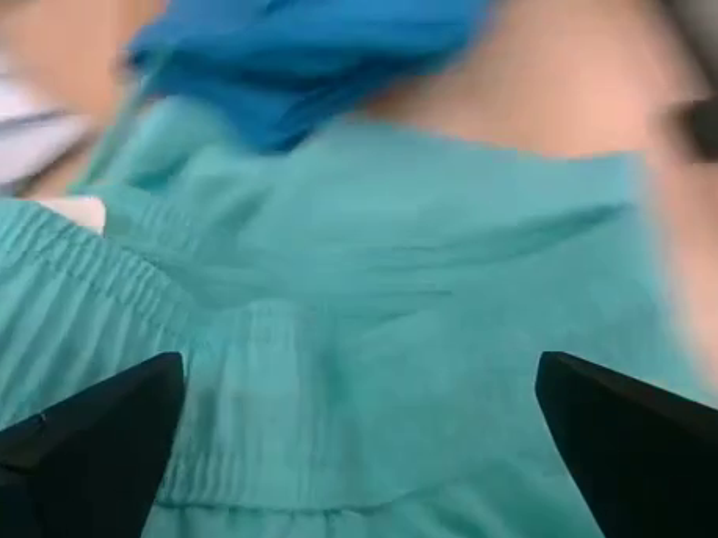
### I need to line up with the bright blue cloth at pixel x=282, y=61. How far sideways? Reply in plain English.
To line the gripper up with the bright blue cloth at pixel x=282, y=61, it needs to move 2.4 centimeters left.

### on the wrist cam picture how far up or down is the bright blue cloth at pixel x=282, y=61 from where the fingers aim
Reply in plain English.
Aligning the fingers with the bright blue cloth at pixel x=282, y=61, as seen in the wrist camera, takes a vertical move of 7.0 centimeters up.

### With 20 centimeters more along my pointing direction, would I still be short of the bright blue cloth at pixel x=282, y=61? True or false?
False.

